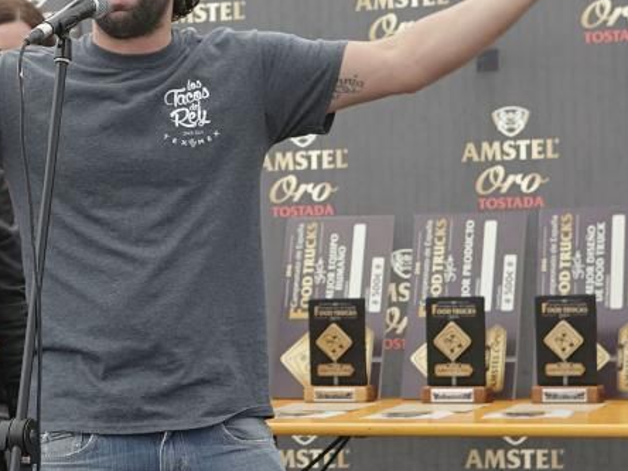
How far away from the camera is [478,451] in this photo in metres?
3.95

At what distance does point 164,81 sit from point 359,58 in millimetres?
269

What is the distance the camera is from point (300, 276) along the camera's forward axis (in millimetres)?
3801

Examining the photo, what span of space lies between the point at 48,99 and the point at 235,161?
10.5 inches

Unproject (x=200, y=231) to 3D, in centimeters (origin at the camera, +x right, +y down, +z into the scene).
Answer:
(-15, -1, 205)

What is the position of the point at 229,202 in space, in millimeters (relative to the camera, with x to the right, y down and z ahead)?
(-113, -44, 2083)

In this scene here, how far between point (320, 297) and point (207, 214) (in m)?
1.71

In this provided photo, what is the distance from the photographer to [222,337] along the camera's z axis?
205cm

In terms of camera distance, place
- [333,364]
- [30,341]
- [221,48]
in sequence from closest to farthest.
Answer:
[30,341], [221,48], [333,364]

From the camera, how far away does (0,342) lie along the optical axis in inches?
114

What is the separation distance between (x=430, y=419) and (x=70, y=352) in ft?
4.24

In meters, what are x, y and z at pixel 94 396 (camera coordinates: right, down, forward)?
(-0.29, 0.21, 2.01)

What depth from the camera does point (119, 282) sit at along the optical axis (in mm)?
2016

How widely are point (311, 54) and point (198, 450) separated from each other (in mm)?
563

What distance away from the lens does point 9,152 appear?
2.12m

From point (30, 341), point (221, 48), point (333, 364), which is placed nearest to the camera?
point (30, 341)

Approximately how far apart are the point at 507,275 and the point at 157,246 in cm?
176

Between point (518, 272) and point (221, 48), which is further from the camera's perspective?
point (518, 272)

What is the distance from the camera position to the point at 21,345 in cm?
287

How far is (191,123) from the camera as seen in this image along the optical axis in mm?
2067

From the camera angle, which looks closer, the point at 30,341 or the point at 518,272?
the point at 30,341

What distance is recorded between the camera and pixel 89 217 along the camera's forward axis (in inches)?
80.8

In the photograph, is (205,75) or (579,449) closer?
(205,75)
